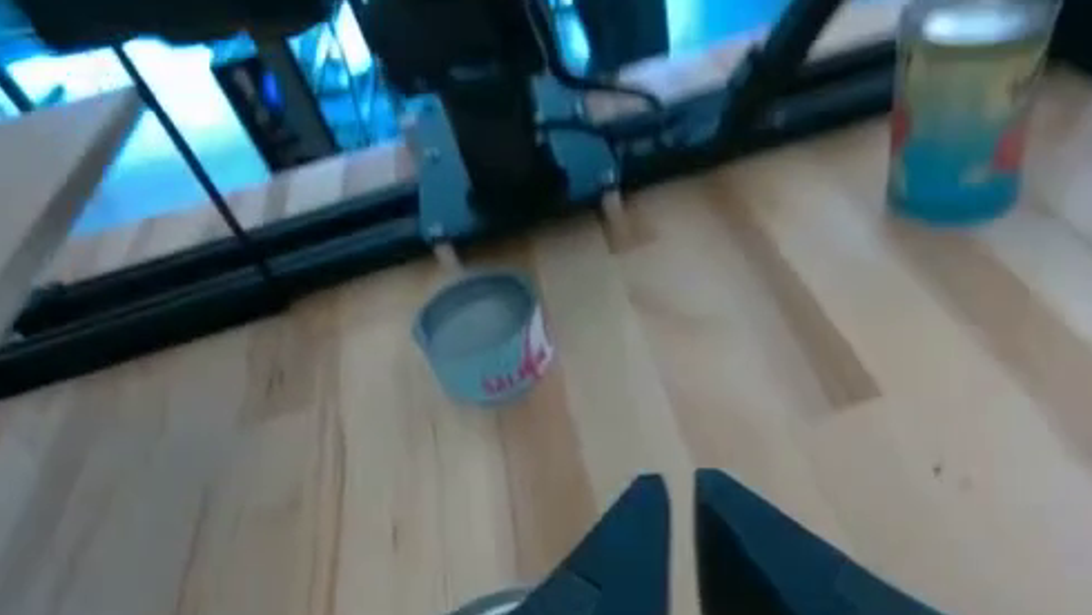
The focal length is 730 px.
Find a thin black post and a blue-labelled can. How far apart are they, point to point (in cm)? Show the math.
Thin black post: pixel (248, 243), depth ≈ 43.8 cm
Blue-labelled can: pixel (975, 32), depth ≈ 31.4 cm
Offset across the image ≈ 38.7 cm
Depth offset = 43.8 - 31.4 = 12.4 cm
Straight-line distance = sqrt(offset across the image^2 + depth offset^2) = sqrt(38.7^2 + 12.4^2) = 40.6 cm
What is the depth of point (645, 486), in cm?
9.9
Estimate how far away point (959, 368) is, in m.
0.309
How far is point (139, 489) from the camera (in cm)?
35.7
